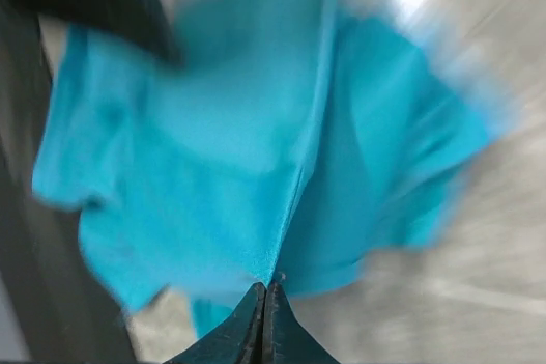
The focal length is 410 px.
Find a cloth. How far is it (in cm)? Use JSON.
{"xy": [309, 143], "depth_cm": 24.8}
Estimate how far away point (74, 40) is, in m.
0.29
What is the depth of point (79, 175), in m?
0.30
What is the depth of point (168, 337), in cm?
34.2
